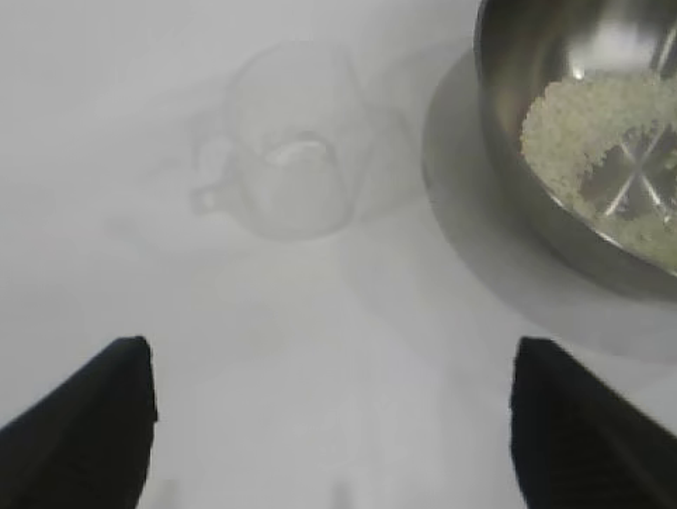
**What distance is point (233, 110) from the camera at?
(A) 72 centimeters (B) 136 centimeters (C) 39 centimeters**
C

**depth from camera for point (240, 366)
(A) 70 centimeters (B) 148 centimeters (C) 15 centimeters (D) 33 centimeters**
D

**Looking at this photo, what's the depth of point (306, 144)?
(A) 82 centimeters (B) 38 centimeters (C) 180 centimeters (D) 17 centimeters**
B

**distance from camera to point (541, 297)?
(A) 75 centimeters (B) 16 centimeters (C) 7 centimeters (D) 35 centimeters**
D

**Report the depth value at point (509, 304).
(A) 16 centimeters (B) 35 centimeters (C) 74 centimeters**
B

**From this vantage point, how far off is point (412, 221)?
(A) 64 centimeters (B) 20 centimeters (C) 36 centimeters (D) 11 centimeters**
C

**From this vantage point, how far off is point (63, 228)?
(A) 35 centimeters (B) 74 centimeters**
A

